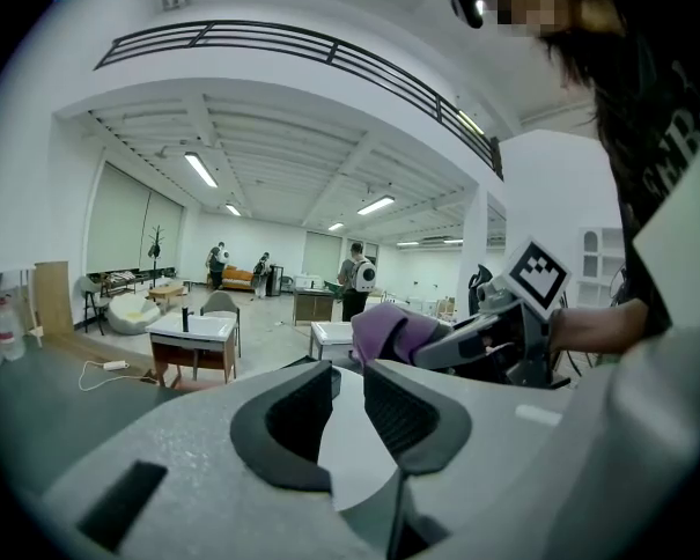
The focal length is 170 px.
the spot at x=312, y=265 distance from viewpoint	5.12m
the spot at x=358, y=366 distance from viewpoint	1.56m
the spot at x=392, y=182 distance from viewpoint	2.79m
